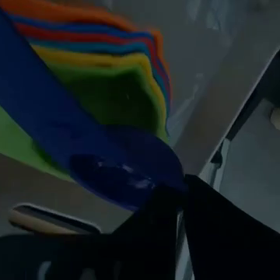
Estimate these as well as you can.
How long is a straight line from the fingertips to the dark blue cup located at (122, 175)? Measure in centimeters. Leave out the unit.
2.6
